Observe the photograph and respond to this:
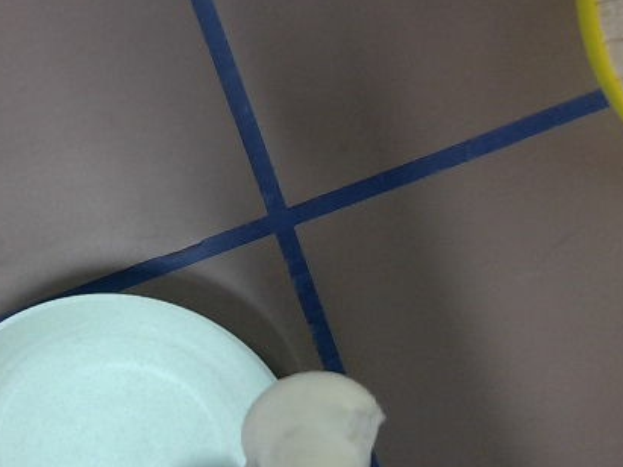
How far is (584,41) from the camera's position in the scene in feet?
1.151

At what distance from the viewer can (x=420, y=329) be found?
1.220ft

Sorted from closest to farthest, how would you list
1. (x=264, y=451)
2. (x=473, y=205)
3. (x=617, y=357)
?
1. (x=264, y=451)
2. (x=473, y=205)
3. (x=617, y=357)

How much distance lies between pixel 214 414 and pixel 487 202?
0.588 ft

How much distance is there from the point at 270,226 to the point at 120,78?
10.3 centimetres

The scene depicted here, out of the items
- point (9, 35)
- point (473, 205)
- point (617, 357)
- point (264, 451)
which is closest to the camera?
point (264, 451)

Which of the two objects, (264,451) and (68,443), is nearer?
(264,451)

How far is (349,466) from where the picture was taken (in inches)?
5.75

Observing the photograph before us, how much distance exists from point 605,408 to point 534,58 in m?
0.191

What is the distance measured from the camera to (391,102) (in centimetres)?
34.8

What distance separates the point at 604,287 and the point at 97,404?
0.892 ft

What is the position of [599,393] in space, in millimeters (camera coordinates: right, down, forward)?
(154, 86, 388)

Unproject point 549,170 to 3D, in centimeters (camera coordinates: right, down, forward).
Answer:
(11.8, -3.1, 36.2)

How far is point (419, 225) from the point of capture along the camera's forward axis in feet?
1.184

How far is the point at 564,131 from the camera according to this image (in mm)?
359

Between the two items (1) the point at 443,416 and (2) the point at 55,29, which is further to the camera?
(1) the point at 443,416

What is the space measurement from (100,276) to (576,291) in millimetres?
246

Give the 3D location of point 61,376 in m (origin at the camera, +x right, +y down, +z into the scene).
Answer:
(-0.131, 0.075, 0.357)

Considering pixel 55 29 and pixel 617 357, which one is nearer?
pixel 55 29

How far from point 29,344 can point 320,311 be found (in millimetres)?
151

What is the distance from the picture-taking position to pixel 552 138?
35.9cm

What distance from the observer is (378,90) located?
34.6 cm

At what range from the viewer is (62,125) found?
0.335 metres
